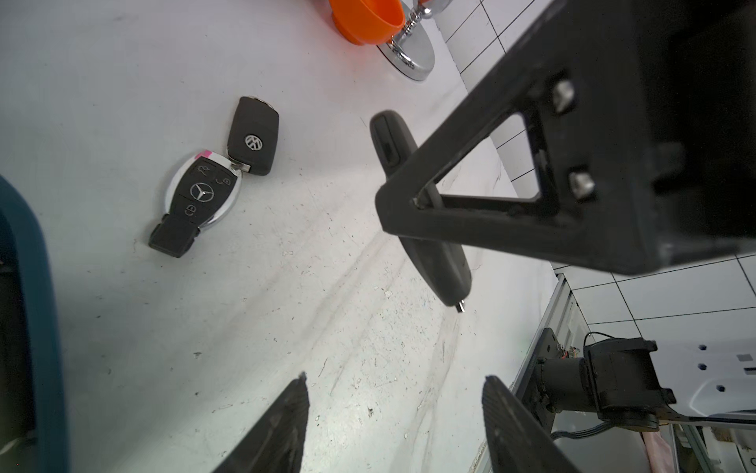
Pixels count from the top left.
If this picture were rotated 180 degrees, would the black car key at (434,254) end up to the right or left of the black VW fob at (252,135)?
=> Left.
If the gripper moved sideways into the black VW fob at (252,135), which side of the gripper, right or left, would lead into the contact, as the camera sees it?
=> Left.
